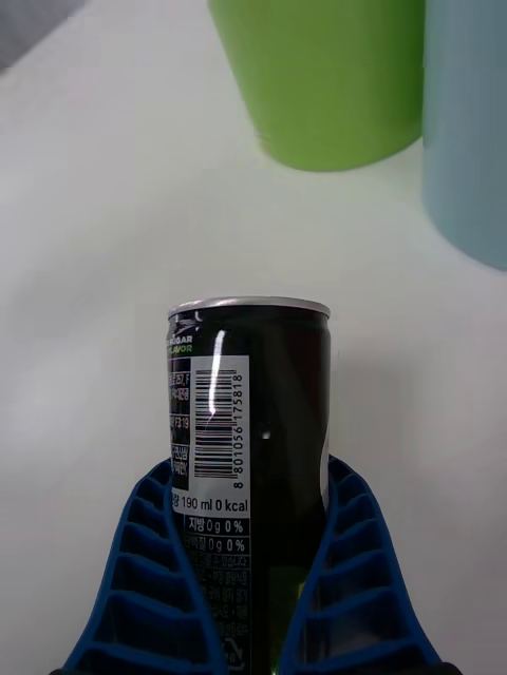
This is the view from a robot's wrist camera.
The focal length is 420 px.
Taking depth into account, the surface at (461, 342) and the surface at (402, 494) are 8.4 centimetres apart.
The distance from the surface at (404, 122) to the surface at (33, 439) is 32.4 centimetres.
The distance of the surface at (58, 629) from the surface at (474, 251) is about 30.5 centimetres.
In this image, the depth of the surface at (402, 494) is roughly 19.2 centimetres.
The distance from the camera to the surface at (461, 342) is 21.5 centimetres.
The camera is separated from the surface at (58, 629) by 21.5 centimetres.
